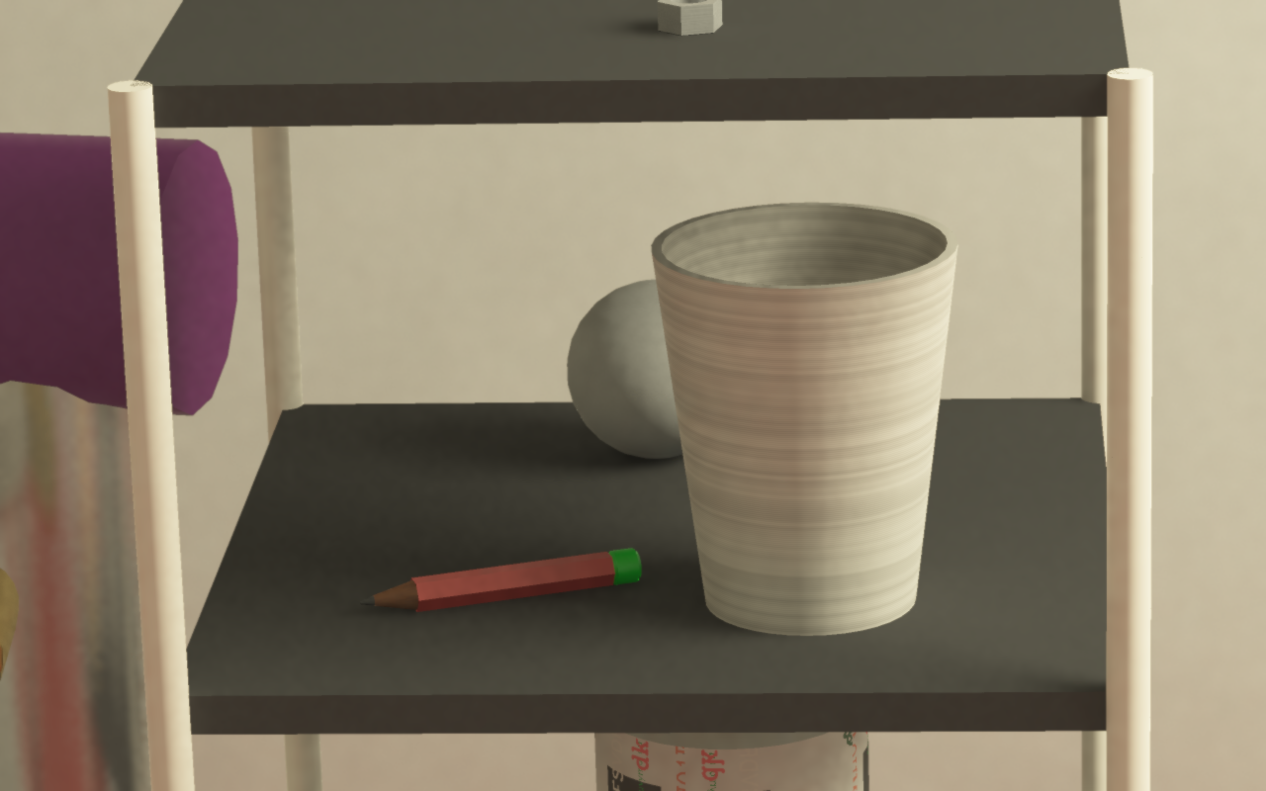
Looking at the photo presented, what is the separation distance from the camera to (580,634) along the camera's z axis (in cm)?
143.3

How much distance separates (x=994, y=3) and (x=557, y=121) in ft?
0.473

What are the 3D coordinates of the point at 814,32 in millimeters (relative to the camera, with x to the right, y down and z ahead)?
(50, -101, 1377)

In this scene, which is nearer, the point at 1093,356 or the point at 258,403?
the point at 1093,356

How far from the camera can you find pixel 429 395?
2.167m

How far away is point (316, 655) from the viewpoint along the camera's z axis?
1.423m

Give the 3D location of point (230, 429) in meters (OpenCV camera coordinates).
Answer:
(-0.177, 0.015, 2.190)

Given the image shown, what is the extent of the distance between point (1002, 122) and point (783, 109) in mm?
758

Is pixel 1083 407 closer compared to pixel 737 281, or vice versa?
pixel 737 281

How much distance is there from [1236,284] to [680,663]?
2.384ft

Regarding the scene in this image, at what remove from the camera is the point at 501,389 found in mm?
2160

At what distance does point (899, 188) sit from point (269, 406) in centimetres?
52.0

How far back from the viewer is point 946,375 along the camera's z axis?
6.953 feet

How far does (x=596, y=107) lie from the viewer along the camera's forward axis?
1335 millimetres

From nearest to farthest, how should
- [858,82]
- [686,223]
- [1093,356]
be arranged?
[858,82] < [686,223] < [1093,356]

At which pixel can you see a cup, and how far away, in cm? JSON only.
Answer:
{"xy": [807, 404], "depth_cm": 139.5}

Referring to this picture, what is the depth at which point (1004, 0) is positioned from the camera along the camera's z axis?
1.406 metres

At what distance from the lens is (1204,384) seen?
6.887ft
